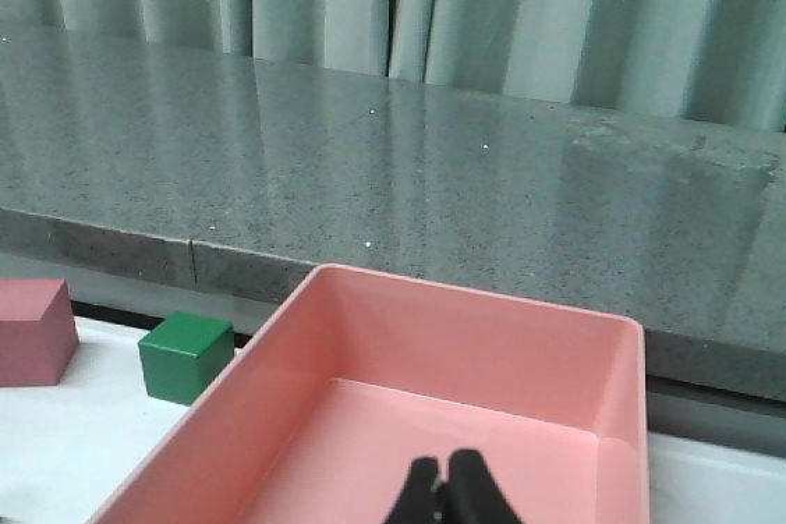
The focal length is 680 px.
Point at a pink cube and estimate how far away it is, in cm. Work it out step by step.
Pixel: (38, 335)
Opposite edges: (39, 279), (39, 385)
Size in the image = 385 − 279 = 106 px
Real size ≈ 8.1 cm
Depth = focal length × real size ÷ size in the image = 680 × 8.1 ÷ 106 = 52.0 cm
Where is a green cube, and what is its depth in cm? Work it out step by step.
Pixel: (184, 354)
Opposite edges: (146, 390), (217, 319)
Size in the image = √((217 − 146)² + (390 − 319)²) = 100 px
Real size ≈ 7.3 cm
Depth = focal length × real size ÷ size in the image = 680 × 7.3 ÷ 100 = 49.6 cm
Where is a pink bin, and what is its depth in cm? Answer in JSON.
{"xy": [376, 370], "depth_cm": 54.2}
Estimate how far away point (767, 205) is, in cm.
74.0
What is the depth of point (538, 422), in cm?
52.9
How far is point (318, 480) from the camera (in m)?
0.455
